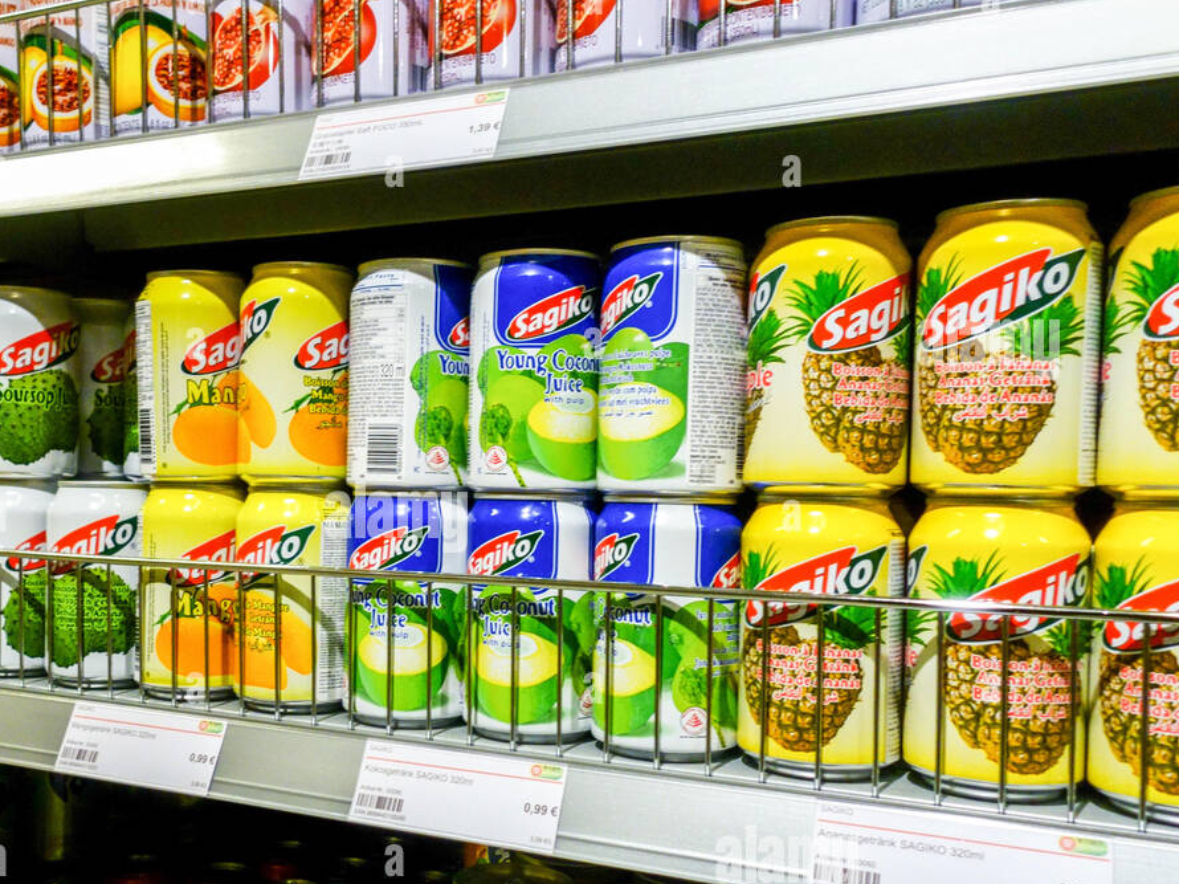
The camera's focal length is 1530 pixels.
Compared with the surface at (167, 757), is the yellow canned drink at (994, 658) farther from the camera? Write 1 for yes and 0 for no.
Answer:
0
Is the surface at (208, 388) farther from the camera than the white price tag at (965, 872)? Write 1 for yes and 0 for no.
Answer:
1
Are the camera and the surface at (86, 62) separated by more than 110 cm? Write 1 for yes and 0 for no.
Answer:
0
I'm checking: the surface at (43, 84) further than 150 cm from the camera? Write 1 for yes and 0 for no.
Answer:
0
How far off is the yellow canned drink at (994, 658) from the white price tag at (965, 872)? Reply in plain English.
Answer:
About 9 cm.
